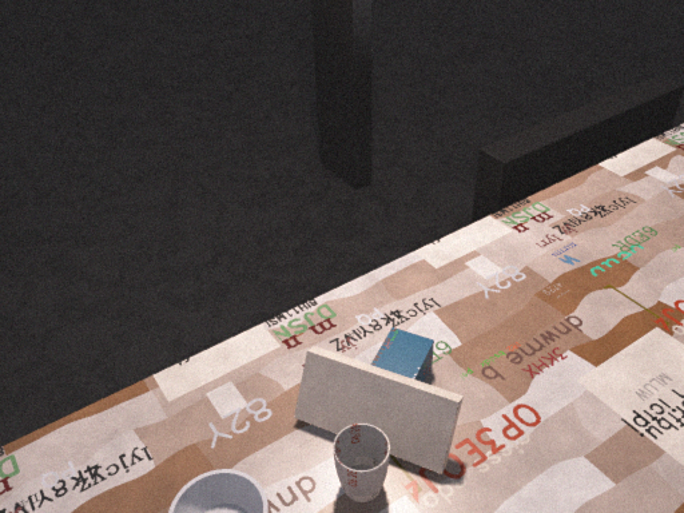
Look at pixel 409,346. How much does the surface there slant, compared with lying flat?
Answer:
0°
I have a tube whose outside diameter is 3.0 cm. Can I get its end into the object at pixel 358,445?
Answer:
yes
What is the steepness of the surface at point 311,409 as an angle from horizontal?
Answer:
59°
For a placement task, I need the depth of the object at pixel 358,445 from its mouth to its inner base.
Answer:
5.6 cm
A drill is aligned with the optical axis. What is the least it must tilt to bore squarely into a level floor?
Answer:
51°
